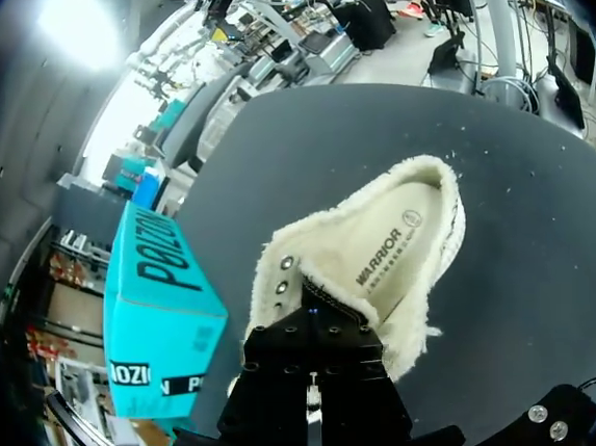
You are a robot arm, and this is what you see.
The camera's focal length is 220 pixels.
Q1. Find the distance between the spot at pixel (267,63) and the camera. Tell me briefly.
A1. About 236.7 centimetres.

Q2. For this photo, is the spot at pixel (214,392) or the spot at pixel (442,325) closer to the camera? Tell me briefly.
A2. That would be the spot at pixel (442,325).

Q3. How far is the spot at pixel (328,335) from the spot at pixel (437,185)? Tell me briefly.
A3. The distance is about 13.0 centimetres.

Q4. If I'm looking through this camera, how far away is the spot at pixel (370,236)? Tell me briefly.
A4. Roughly 15.1 centimetres.

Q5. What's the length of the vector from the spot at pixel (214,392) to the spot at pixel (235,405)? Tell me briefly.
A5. Roughly 30.1 centimetres in a straight line.

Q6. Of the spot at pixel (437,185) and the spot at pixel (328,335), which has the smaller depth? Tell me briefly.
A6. Going with the spot at pixel (328,335).

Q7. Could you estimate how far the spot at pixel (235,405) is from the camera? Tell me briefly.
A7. Depth: 4.8 centimetres.

